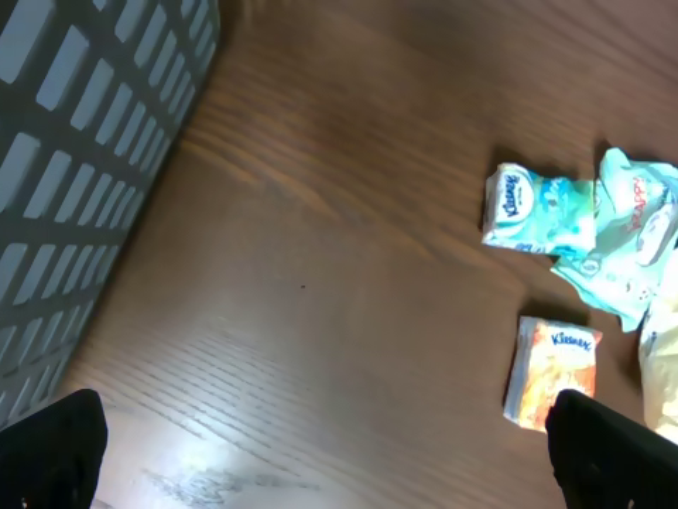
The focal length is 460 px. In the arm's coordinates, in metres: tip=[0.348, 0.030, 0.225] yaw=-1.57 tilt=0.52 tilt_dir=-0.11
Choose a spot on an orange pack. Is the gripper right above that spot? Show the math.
Orange pack: pixel (555, 371)
Spot straight below the gripper: (299, 322)
Error right in the image: about 0.170 m
Error up in the image: about -0.028 m
Image right, in the arm's axes = (cos(yaw), sin(yaw)) = (cos(-1.57), sin(-1.57)) = (0.001, -1.000)
Image up, in the arm's axes = (-sin(yaw), cos(yaw)) = (1.000, 0.001)
Move = error right * image right + error up * image up = 0.170 * (0.001, -1.000) + (-0.028) * (1.000, 0.001) = (-0.028, -0.170) m
New position = tip + move = (0.348, 0.030) + (-0.028, -0.170) = (0.320, -0.140) m
Length of the move = sqrt((-0.028)^2 + (-0.170)^2) = 0.172 m
Lined up (within 0.02 m)? 0.172 >= 0.02, so no
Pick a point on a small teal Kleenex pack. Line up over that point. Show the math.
Small teal Kleenex pack: pixel (530, 211)
Spot straight below the gripper: (299, 322)
Error right in the image: about 0.151 m
Error up in the image: about 0.078 m
Image right, in the arm's axes = (cos(yaw), sin(yaw)) = (cos(-1.57), sin(-1.57)) = (0.001, -1.000)
Image up, in the arm's axes = (-sin(yaw), cos(yaw)) = (1.000, 0.001)
Move = error right * image right + error up * image up = 0.151 * (0.001, -1.000) + 0.078 * (1.000, 0.001) = (0.078, -0.151) m
New position = tip + move = (0.348, 0.030) + (0.078, -0.151) = (0.426, -0.121) m
Length of the move = sqrt(0.078^2 + (-0.151)^2) = 0.170 m
Lined up before moving (within 0.02 m)? 0.170 >= 0.02, so no
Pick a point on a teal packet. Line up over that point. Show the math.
Teal packet: pixel (637, 228)
Spot straight below the gripper: (299, 322)
Error right in the image: about 0.227 m
Error up in the image: about 0.068 m
Image right, in the arm's axes = (cos(yaw), sin(yaw)) = (cos(-1.57), sin(-1.57)) = (0.001, -1.000)
Image up, in the arm's axes = (-sin(yaw), cos(yaw)) = (1.000, 0.001)
Move = error right * image right + error up * image up = 0.227 * (0.001, -1.000) + 0.068 * (1.000, 0.001) = (0.068, -0.227) m
New position = tip + move = (0.348, 0.030) + (0.068, -0.227) = (0.416, -0.197) m
Length of the move = sqrt(0.068^2 + (-0.227)^2) = 0.237 m
Lined up before moving (within 0.02 m)? 0.237 >= 0.02, so no
